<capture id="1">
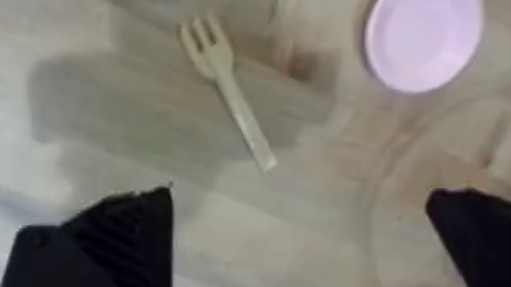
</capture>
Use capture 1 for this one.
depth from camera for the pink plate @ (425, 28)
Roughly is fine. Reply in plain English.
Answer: 0.38 metres or so.
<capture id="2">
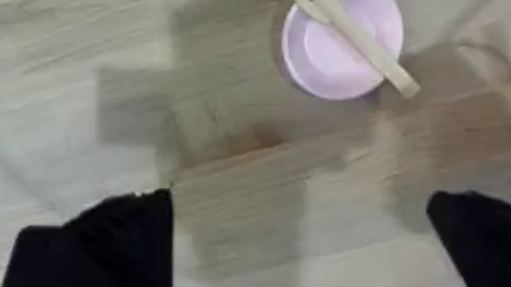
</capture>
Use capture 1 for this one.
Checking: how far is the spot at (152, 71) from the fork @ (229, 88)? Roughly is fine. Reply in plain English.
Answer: Straight line: 0.05 metres.
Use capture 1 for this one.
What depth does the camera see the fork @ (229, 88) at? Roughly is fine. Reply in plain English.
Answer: Around 0.36 metres.
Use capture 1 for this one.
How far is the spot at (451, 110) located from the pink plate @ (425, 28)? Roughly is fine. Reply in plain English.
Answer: I get 0.07 metres.
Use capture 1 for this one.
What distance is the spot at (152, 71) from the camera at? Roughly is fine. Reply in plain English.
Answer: I'd estimate 0.34 metres.
